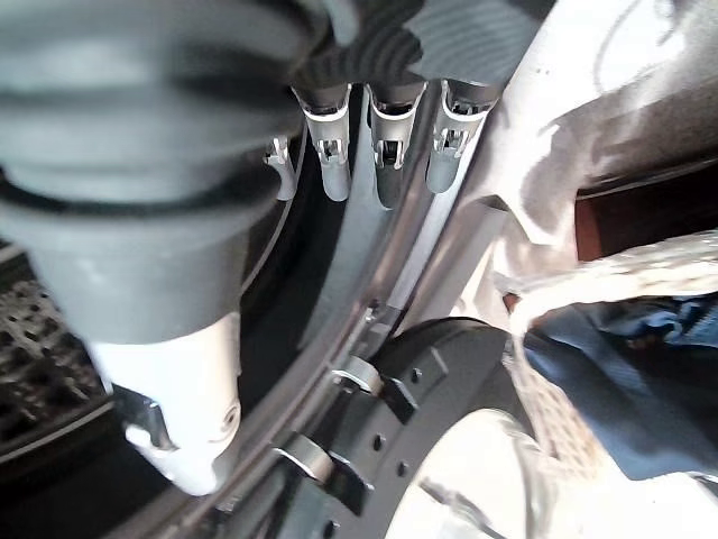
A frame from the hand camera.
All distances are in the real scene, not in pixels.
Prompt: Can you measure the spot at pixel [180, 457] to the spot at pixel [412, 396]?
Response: 0.227 m.

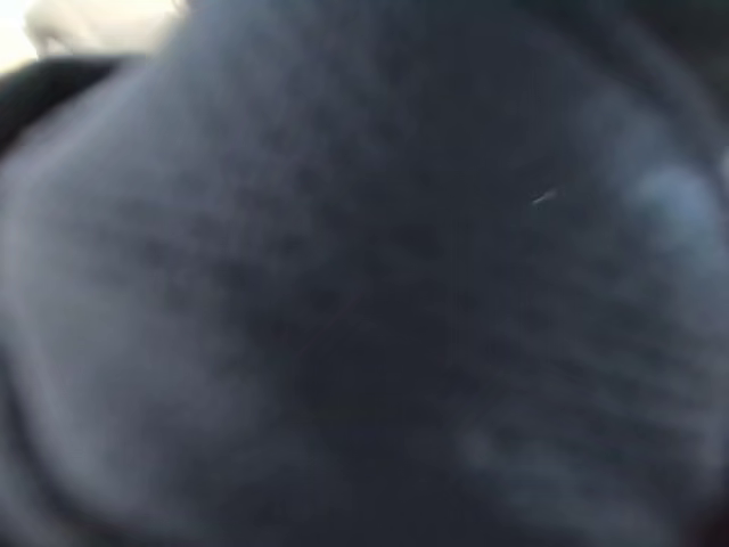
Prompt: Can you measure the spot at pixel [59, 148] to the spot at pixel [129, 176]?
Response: 0.018 m.

